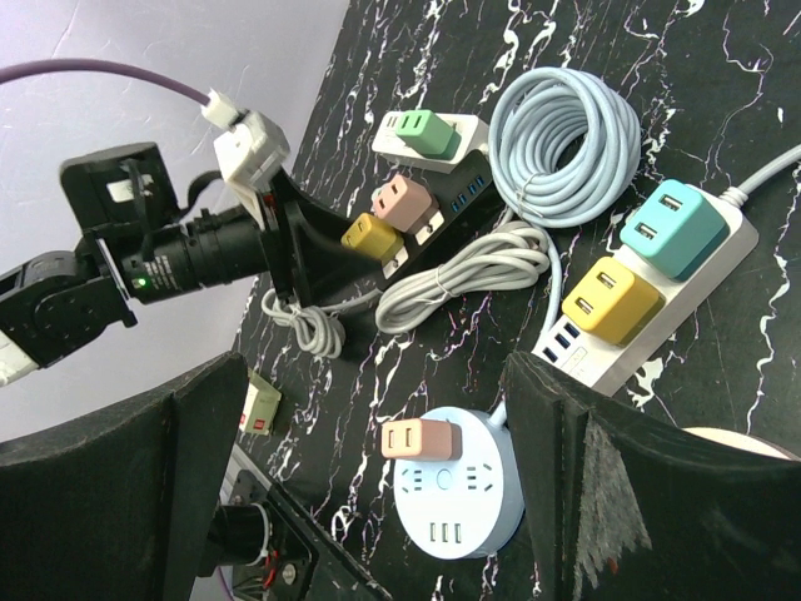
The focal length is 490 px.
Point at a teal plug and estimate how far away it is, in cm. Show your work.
Position in the image: (427, 134)
Opposite edges: (401, 115), (454, 152)
Apparent size = sqrt((454 - 401)**2 + (152 - 115)**2) = 65 px
True size ~ 6.0 cm
Depth = focal length * true size / apparent size = 490 * 6.0 / 65 = 45.2 cm
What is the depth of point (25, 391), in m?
0.644
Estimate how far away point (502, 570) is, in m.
0.343
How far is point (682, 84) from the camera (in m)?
0.342
